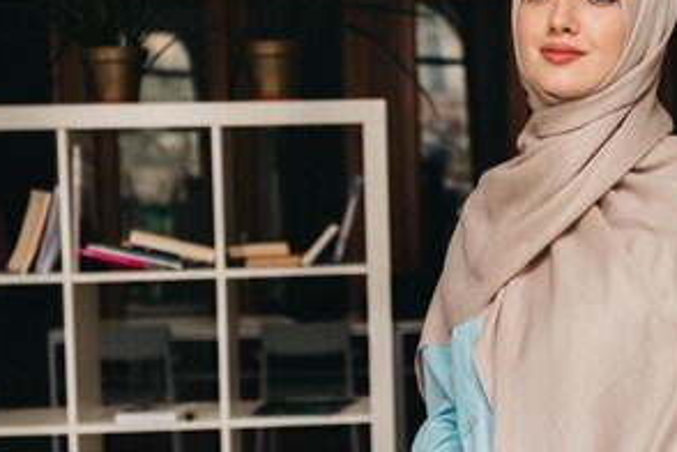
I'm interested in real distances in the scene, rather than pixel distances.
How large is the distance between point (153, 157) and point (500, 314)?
6.57 meters

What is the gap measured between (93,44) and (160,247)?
608 millimetres

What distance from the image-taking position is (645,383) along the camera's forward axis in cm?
202

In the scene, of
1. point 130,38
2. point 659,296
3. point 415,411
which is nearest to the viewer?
point 659,296

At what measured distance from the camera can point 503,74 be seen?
8.65 metres

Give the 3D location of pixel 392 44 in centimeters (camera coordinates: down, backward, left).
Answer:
(-98, -864, -30)

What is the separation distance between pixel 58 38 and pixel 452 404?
6542mm

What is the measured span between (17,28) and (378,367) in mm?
4850

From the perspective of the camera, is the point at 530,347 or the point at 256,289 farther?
the point at 256,289

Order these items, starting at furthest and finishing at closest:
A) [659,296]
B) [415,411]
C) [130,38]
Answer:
[415,411] → [130,38] → [659,296]

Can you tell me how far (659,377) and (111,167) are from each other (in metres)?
6.79

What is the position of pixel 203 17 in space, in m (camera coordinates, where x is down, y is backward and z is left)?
(-1.12, -8.66, 0.72)

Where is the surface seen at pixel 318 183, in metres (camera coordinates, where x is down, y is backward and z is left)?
(-0.23, -8.63, 0.10)

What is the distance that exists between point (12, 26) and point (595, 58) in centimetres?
690

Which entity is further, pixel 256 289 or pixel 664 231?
pixel 256 289

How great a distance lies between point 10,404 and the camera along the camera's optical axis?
883 cm

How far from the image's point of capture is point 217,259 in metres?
4.42

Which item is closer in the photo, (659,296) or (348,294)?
(659,296)

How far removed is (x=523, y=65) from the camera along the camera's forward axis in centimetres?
218

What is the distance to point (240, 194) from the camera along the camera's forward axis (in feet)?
28.0

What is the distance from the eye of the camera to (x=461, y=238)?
7.59ft

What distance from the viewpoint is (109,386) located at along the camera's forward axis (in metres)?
8.53

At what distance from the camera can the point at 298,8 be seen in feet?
15.8
